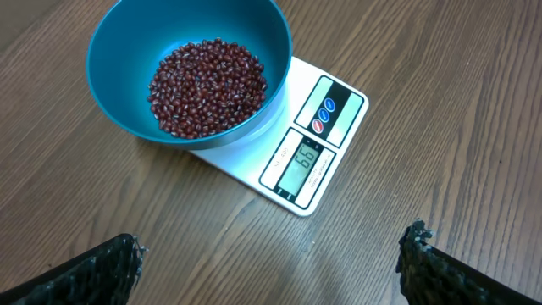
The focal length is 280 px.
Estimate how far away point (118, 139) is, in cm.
31.0
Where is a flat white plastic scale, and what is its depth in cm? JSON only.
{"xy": [306, 157], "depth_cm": 28.0}
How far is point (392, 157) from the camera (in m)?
0.297
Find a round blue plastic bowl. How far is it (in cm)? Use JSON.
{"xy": [127, 51], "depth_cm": 25.9}
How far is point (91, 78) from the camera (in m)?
0.212
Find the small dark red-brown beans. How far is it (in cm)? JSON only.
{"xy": [207, 89], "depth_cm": 26.7}
